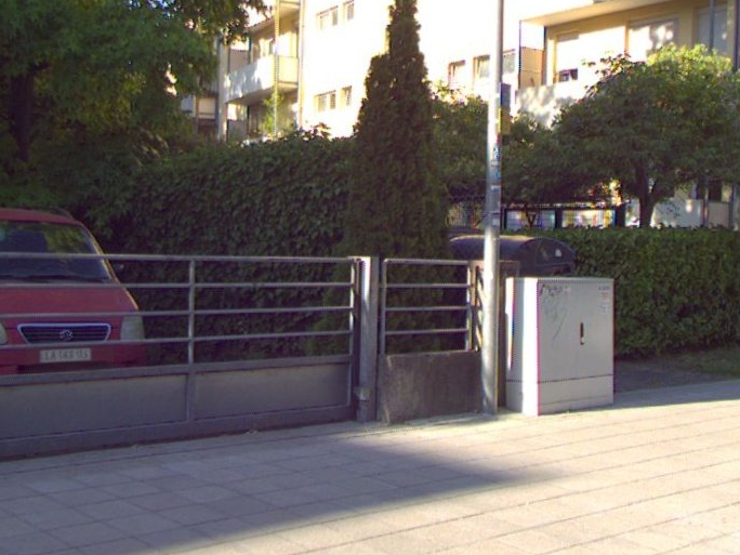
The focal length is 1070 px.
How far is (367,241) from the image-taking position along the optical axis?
9113 mm

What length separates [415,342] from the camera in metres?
9.10

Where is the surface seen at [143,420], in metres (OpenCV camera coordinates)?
(-1.51, 0.92, 7.10)

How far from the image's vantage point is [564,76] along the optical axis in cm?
2745

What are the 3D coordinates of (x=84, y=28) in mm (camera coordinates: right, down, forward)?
(-3556, -2977, 13119)

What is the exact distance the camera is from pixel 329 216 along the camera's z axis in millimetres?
10478

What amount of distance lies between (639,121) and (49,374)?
9.08 m

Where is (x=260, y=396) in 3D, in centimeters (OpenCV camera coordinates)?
(-81, 83, 777)

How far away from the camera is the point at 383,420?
8177mm

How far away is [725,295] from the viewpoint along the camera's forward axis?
14340mm

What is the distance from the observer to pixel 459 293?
986cm

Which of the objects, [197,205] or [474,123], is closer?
[197,205]

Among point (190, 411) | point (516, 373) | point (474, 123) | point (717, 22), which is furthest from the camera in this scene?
point (717, 22)

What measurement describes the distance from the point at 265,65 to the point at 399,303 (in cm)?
3038

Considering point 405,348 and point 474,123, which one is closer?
point 405,348

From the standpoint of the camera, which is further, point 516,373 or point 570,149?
point 570,149

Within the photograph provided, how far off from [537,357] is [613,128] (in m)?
5.07

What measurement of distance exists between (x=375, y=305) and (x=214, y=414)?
158 cm

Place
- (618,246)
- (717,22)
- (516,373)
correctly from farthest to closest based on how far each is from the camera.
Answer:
(717,22) > (618,246) > (516,373)

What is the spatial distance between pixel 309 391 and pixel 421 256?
1.41 metres

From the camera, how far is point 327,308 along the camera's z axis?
9292 millimetres

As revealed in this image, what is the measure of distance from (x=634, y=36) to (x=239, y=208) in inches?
658

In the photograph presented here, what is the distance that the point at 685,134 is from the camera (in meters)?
14.2
